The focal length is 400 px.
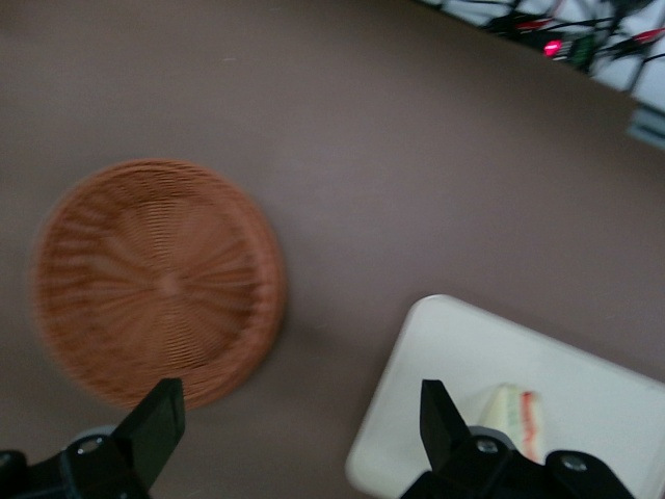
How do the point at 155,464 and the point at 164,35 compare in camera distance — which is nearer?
the point at 155,464

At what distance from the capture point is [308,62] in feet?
1.650

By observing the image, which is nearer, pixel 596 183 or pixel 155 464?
pixel 155 464

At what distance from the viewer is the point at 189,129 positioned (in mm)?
508

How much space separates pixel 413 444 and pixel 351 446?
0.078 m

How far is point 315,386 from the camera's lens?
512 millimetres

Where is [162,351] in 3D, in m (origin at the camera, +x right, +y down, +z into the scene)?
(-0.214, 0.120, 0.498)

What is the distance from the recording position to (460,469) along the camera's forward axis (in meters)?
0.093

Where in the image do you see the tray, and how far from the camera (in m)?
[581,386], 0.505 m

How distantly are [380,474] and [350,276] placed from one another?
0.256 m

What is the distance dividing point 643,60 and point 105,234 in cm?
69.7

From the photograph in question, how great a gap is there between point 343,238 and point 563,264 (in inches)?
10.94

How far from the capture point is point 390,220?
0.505 m

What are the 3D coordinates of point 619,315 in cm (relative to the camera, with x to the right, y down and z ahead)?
(35.7, 7.6, 50.2)

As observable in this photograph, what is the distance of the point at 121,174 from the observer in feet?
1.511

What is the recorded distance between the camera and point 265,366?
0.512 meters

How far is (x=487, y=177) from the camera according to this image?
50.1cm
